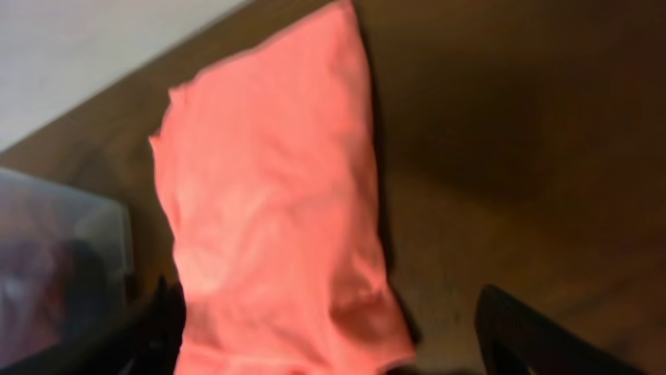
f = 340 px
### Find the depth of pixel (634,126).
171 mm.

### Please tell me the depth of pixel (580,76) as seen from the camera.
186 mm.

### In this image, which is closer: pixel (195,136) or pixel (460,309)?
Pixel (460,309).

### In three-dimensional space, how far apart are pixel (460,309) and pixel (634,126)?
130 mm.

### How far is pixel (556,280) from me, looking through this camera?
171 mm.

